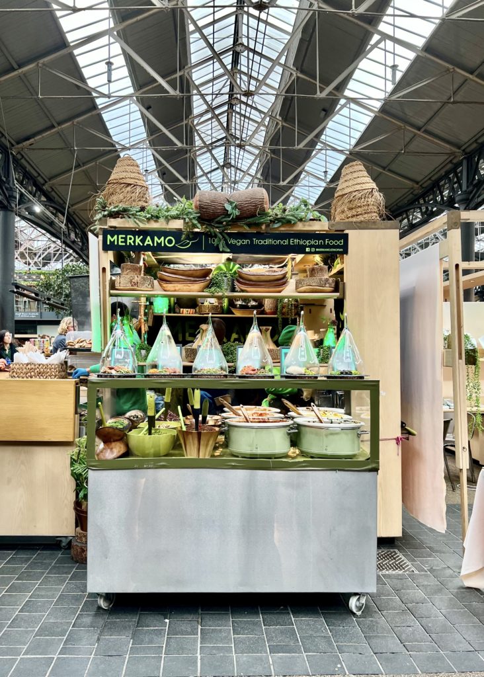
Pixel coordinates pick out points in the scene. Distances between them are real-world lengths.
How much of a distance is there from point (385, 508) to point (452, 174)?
9.75m

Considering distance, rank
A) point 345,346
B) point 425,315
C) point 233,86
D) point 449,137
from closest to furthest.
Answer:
point 345,346 → point 425,315 → point 449,137 → point 233,86

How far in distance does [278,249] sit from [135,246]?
0.99 meters

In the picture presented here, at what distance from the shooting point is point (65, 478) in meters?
3.45

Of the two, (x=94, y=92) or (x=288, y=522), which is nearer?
(x=288, y=522)

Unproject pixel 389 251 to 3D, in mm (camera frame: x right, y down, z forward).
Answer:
(1103, -649, 3641)

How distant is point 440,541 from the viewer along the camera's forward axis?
373 cm

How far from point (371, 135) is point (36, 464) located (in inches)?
404

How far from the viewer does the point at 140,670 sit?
7.11 feet

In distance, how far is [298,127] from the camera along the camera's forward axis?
11891mm

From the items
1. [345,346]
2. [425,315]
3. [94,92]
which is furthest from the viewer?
[94,92]

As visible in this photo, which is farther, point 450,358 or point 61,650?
point 450,358

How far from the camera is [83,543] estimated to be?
129 inches

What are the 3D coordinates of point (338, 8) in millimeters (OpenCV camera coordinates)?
(1507, -5138, 7590)

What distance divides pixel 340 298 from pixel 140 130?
10.2 meters

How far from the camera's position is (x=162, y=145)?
13.3m

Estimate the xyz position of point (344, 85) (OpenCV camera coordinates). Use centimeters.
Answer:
(203, -501, 967)

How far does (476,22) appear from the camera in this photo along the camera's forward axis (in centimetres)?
687

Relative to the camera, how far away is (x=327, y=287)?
12.1 feet

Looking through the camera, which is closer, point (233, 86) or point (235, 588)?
point (235, 588)

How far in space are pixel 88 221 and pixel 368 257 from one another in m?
15.3

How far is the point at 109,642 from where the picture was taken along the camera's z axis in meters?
2.37

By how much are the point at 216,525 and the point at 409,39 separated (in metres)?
8.02
